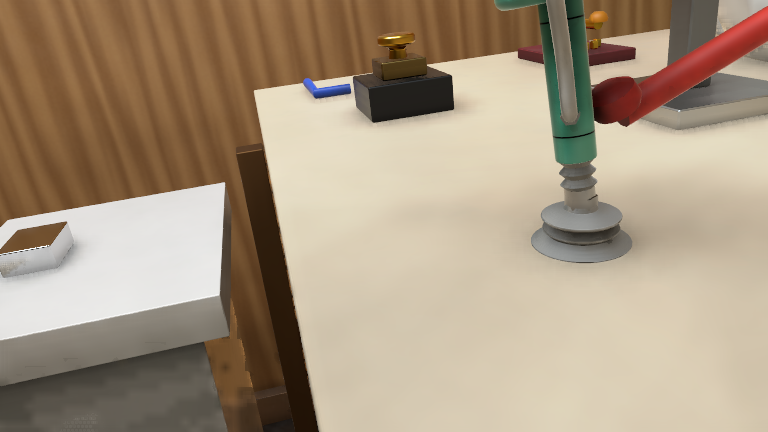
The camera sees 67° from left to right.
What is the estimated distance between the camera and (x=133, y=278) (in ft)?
2.086

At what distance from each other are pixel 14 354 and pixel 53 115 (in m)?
0.688

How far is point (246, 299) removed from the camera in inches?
52.08

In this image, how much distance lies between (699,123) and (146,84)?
0.994 meters

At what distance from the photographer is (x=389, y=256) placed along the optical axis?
0.918ft

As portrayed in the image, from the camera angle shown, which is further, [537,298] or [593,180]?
[593,180]

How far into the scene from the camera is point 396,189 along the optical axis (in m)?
0.366

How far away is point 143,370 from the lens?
0.612 meters

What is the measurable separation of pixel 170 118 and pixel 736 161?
40.65 inches

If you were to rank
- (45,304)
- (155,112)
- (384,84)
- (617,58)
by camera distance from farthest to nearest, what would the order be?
(155,112)
(617,58)
(45,304)
(384,84)

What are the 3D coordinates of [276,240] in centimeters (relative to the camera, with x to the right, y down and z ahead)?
(-15.1, 3.5, 82.2)

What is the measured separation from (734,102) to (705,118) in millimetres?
24

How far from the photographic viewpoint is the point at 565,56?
22.9cm

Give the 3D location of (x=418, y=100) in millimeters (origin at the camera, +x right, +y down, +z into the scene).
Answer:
(32, -106, 538)

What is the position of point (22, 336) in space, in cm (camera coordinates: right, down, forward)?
(-34.0, 11.3, 54.9)

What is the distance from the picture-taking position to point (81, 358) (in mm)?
570

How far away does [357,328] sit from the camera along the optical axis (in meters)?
0.225

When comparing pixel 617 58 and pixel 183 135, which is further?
pixel 183 135

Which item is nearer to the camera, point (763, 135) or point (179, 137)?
point (763, 135)

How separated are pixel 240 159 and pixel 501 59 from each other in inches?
14.93

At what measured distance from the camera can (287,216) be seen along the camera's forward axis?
343mm

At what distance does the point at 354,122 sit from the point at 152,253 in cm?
31.6

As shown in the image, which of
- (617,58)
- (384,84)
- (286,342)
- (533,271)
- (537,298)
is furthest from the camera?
(286,342)
